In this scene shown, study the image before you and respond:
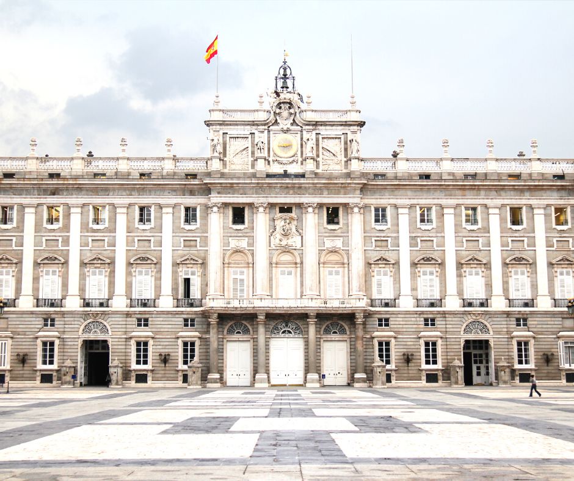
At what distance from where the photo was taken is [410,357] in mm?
55406

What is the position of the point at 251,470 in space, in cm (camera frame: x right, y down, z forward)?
(-72, 462, 1459)

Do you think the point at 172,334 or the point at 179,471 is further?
the point at 172,334

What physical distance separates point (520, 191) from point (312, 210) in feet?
54.6

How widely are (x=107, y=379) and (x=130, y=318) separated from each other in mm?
4879

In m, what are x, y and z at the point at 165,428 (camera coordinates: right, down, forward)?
(-3.67, 5.69, 22.06)

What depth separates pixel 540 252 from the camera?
187 feet

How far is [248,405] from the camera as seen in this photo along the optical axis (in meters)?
32.9

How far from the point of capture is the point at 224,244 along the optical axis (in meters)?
56.3

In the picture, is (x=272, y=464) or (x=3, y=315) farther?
(x=3, y=315)

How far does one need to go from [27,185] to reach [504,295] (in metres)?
38.1

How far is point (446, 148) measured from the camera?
58.5 m

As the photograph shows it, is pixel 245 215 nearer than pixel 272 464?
No

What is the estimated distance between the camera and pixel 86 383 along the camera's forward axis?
5622cm

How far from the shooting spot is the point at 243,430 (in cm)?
2136

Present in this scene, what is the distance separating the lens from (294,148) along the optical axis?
190 feet

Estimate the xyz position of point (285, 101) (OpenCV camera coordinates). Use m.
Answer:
(-0.12, -11.09, 57.84)

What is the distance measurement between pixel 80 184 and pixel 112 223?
3.89 metres

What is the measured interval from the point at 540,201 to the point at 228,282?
2543 cm

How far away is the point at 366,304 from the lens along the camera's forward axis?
184ft

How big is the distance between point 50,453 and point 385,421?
1135 cm
